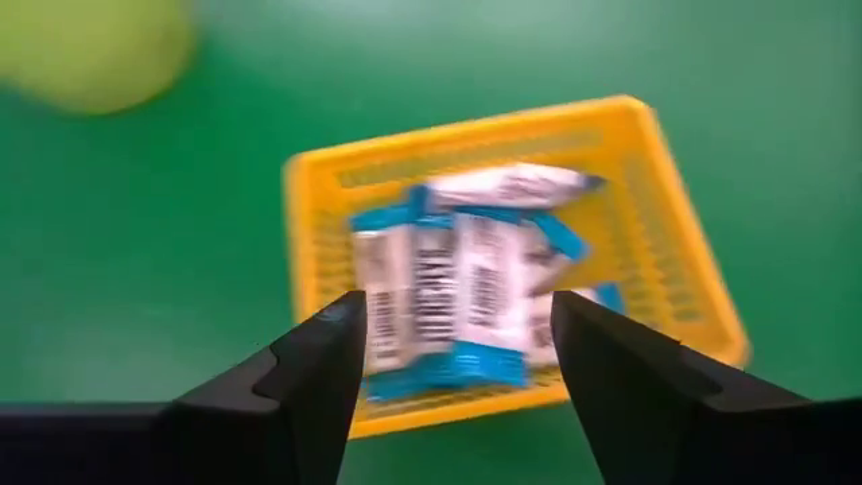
How far off is the shallow yellow tray at 472,128 from the hand's fingertips, in millimeters? -> About 99 mm from the shallow yellow tray at 472,128.
